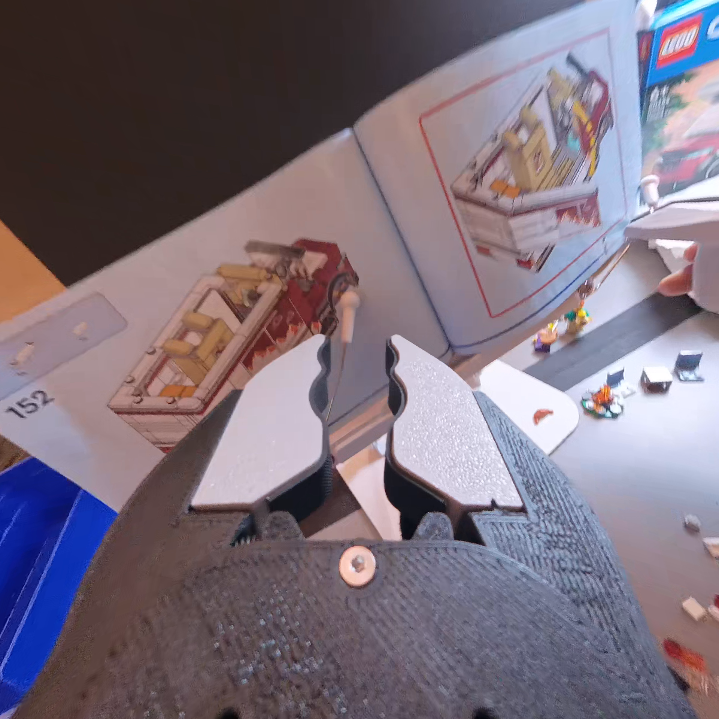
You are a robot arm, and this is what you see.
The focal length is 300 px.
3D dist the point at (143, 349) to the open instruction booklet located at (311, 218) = 95 mm
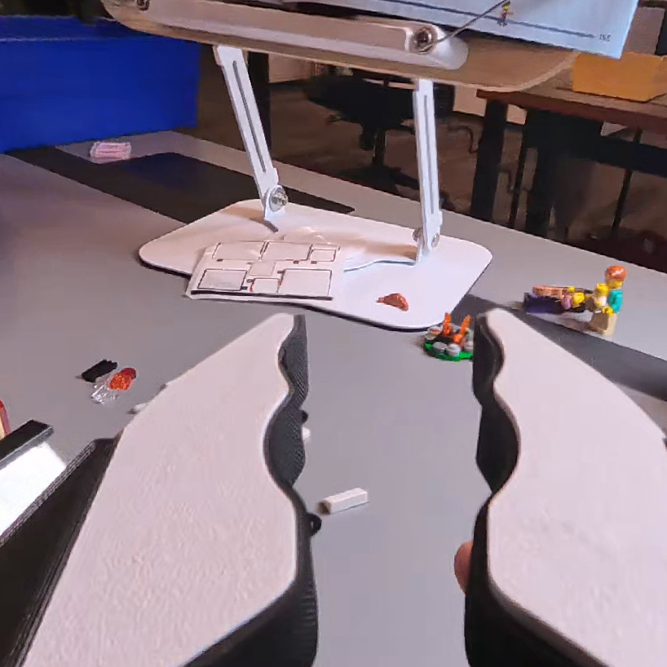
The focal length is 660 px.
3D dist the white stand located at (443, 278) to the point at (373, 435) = 185 mm
